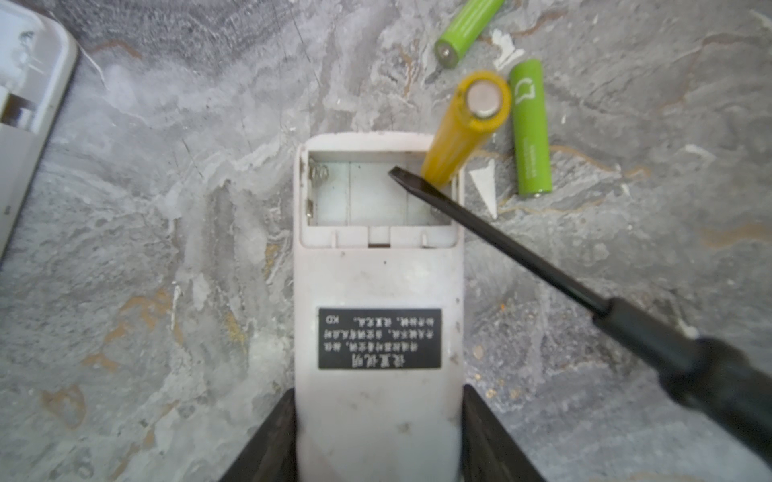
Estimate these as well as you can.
- how much sideways and how much vertical for the gripper to target the white remote control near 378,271
I need it in mm. Answer in a sentence.
- Aiming the tool tip at the white remote control without moving forward requires 1 mm to the right and 45 mm up.
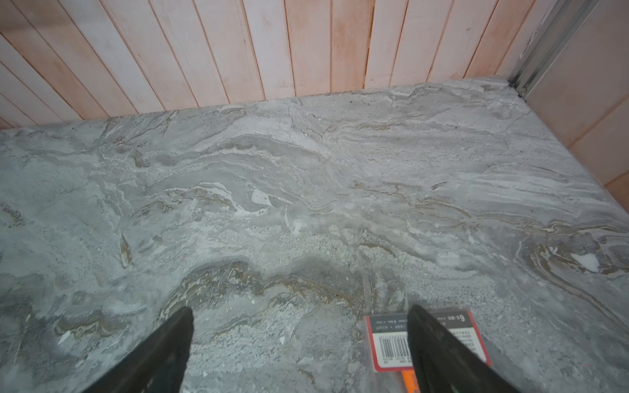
- how much sideways and how much vertical for the gripper to target the orange pack near 387,340
I need it in mm. Answer in a sentence.
- Aiming the tool tip at the orange pack near 387,340 without moving forward requires 79 mm to the right and 105 mm down.
